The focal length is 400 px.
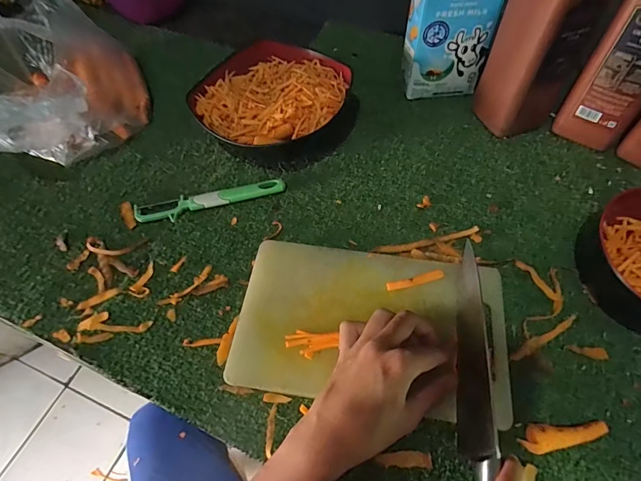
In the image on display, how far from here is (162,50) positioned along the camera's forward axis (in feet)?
2.149

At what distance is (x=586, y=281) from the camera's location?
0.392 metres

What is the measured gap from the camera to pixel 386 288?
0.386 meters

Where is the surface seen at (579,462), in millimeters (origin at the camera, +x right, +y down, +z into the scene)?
(204, 176, 313)

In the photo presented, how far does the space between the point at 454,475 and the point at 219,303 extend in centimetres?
25.2

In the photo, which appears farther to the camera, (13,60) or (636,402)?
(13,60)

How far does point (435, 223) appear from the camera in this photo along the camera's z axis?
17.16 inches

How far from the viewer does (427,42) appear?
484mm

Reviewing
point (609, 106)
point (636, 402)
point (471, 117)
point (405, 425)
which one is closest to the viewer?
point (405, 425)

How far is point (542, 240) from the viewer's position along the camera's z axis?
42.1cm

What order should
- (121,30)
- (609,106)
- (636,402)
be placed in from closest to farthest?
(636,402), (609,106), (121,30)

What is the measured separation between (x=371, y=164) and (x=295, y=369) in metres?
0.264

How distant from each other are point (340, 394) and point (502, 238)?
0.251 meters

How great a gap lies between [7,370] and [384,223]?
167.5 cm

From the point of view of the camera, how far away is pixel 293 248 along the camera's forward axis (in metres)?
0.405

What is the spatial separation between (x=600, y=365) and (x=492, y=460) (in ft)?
0.525

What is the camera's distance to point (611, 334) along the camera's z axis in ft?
1.204

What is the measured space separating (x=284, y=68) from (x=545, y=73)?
308 mm

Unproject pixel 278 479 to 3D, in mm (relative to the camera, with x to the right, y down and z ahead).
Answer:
(-29, 165, 274)

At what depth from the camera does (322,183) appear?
47.9cm

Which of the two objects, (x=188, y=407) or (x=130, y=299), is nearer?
(x=188, y=407)

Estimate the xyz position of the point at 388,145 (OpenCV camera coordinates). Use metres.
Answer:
(0.087, -0.121, 0.504)
